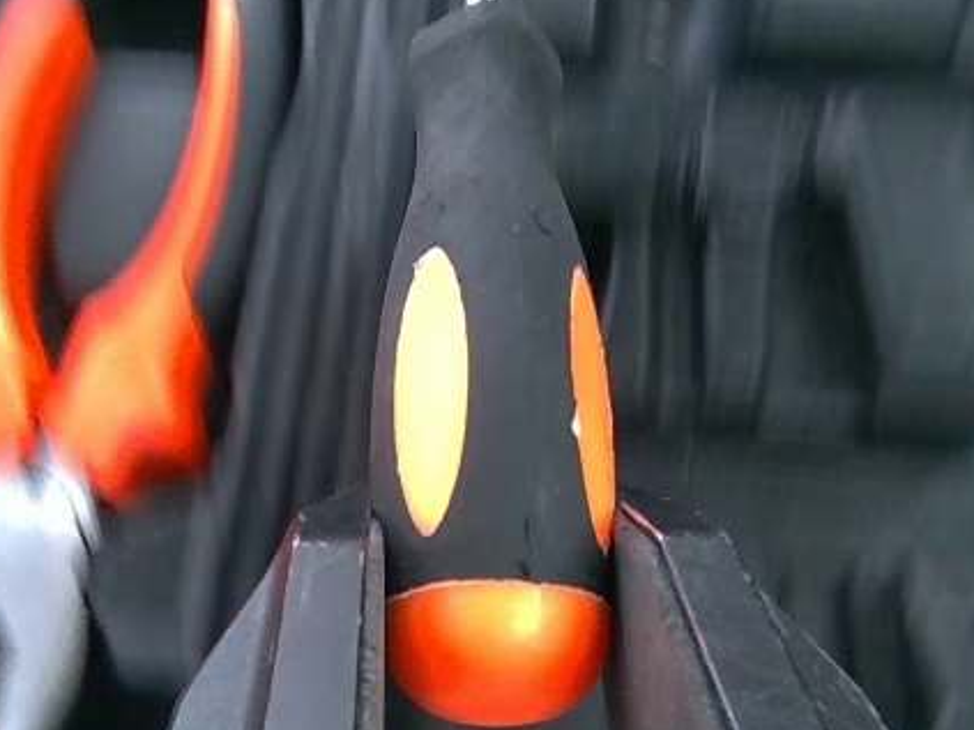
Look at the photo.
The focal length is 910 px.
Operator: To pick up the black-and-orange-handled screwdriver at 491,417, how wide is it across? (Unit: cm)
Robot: About 2.4 cm
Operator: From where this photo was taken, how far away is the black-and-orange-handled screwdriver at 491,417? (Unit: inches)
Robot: About 3.4 in
